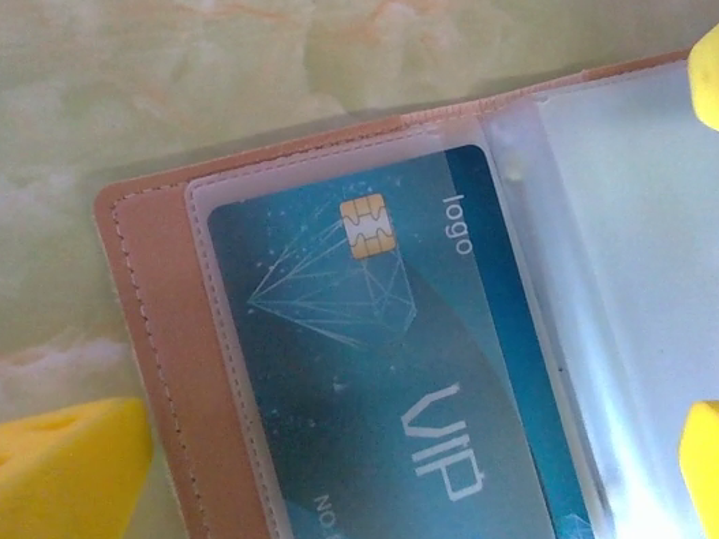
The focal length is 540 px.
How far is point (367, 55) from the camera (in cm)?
11.4
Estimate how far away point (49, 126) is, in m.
0.10
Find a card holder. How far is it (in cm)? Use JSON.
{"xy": [591, 212], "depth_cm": 11.1}
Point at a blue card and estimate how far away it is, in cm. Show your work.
Location: (388, 341)
Opposite edges: (261, 419), (536, 342)
Span in the image = √((536 - 261)² + (419 - 342)²) = 286 px
True span ≈ 5.4 cm
Depth = focal length · true span / span in the image = 540 · 5.4 / 286 = 10.2 cm
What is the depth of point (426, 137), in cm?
10.5
